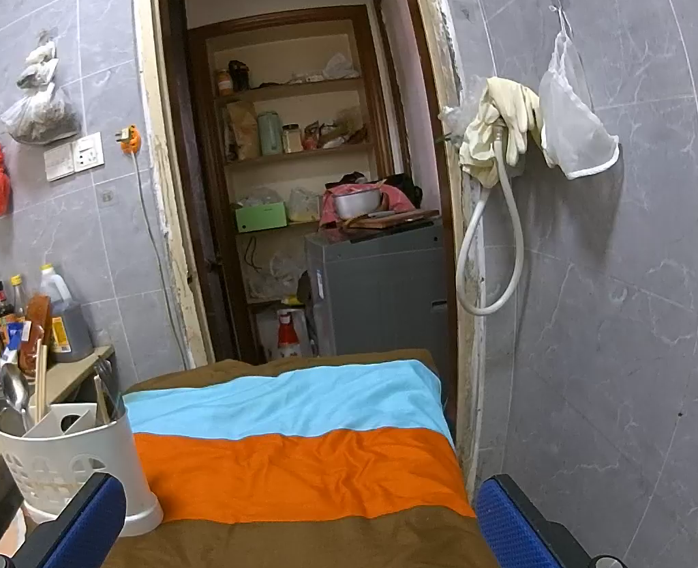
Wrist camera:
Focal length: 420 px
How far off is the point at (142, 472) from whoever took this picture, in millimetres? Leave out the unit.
346
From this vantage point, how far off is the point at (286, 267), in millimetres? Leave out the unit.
2235
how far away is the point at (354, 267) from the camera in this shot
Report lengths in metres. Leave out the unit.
1.38
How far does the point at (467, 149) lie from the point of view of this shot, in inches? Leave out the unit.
33
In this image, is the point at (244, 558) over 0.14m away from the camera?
Yes.
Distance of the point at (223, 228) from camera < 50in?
No.
